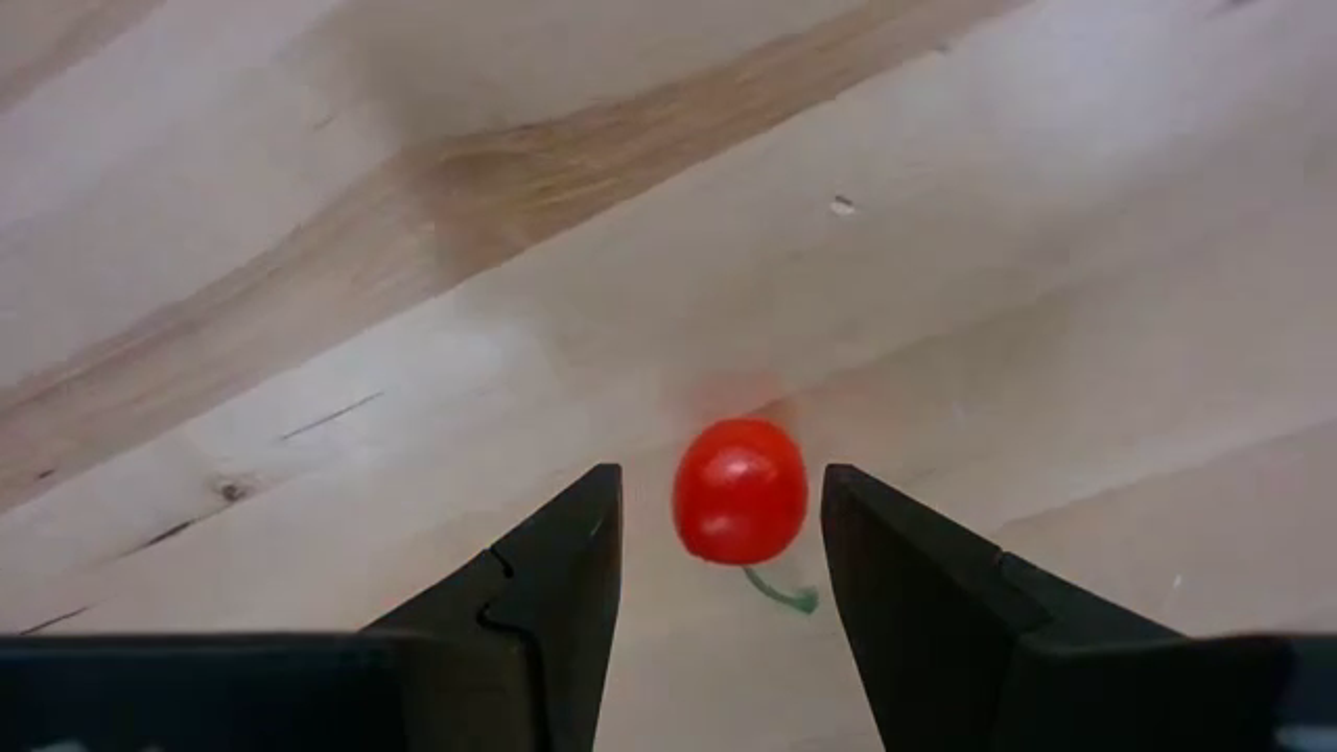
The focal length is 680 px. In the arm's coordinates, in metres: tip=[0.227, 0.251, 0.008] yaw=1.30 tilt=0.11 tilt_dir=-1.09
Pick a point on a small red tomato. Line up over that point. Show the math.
Small red tomato: pixel (740, 483)
Spot straight below the gripper: (735, 487)
Offset right in the picture ≈ 0.001 m
Offset up in the picture ≈ 0.000 m
Picture right, in the arm's axes = (cos(yaw), sin(yaw)) = (cos(1.30), sin(1.30)) = (0.267, 0.964)
Picture up, in the arm's axes = (-sin(yaw), cos(yaw)) = (-0.964, 0.267)
Move = offset right · picture right + offset up · picture up = 0.001 · (0.267, 0.964) + 0.000 · (-0.964, 0.267) = (0.000, 0.001) m
New position = tip + move = (0.227, 0.251) + (0.000, 0.001) = (0.227, 0.252) m
Length of the move = √(0.000² + 0.001²) = 0.001 m
Lined up before moving (within 0.02 m)? 0.001 < 0.02, so yes
